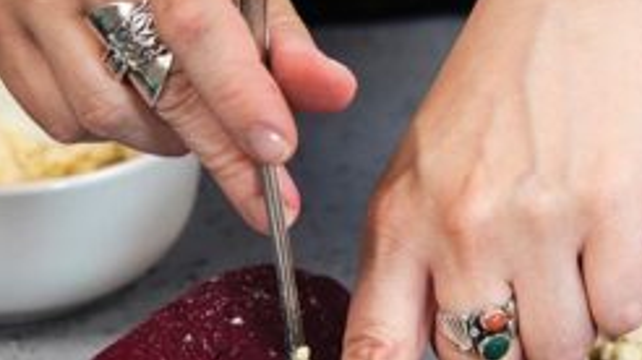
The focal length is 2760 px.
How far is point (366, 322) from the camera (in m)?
0.833
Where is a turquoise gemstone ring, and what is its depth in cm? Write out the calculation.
Pixel: (481, 330)
Edge pixels: (439, 330), (515, 330)
Size in the image = 515 − 439 = 76 px
Actual size ≈ 2.3 cm
Depth = focal length × actual size ÷ size in the image = 2760 × 2.3 ÷ 76 = 83.5 cm
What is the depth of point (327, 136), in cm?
113.4
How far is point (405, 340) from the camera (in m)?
0.833
